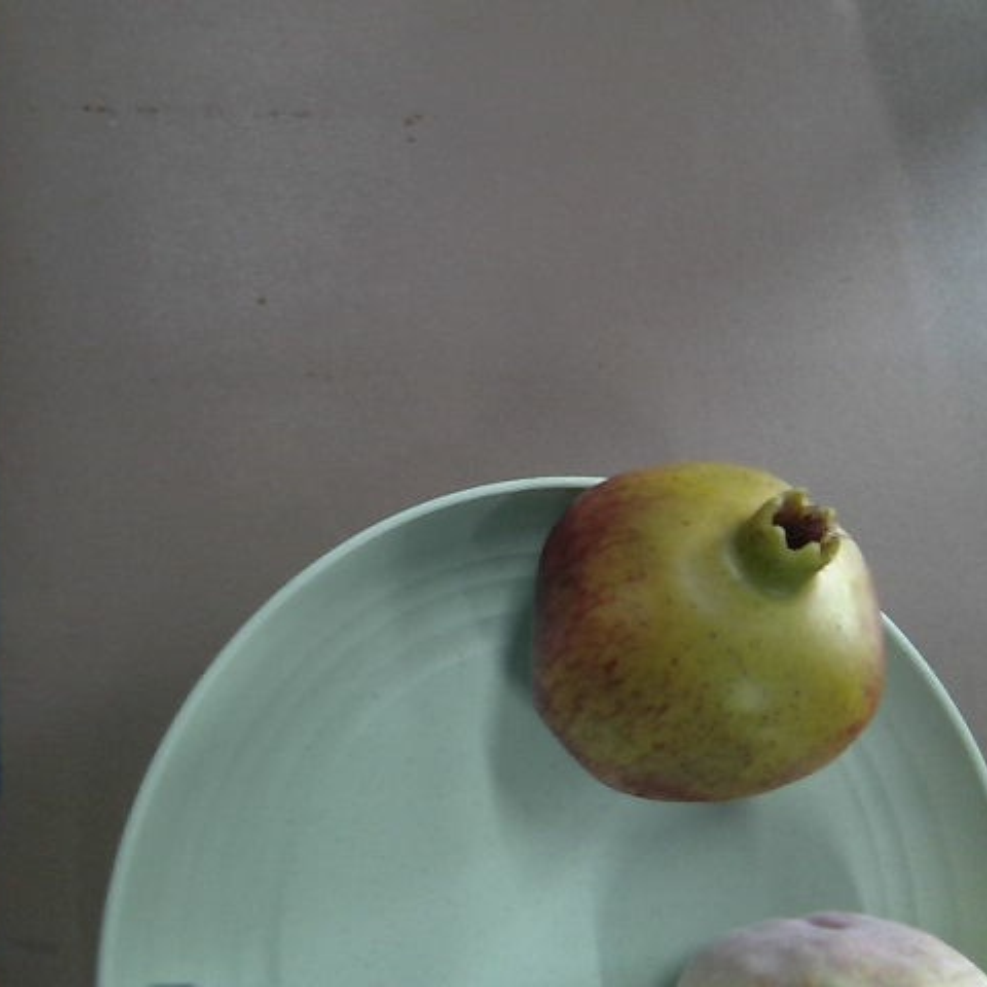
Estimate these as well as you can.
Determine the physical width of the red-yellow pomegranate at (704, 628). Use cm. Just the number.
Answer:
7.5
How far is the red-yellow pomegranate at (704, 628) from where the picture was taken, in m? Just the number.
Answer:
0.197
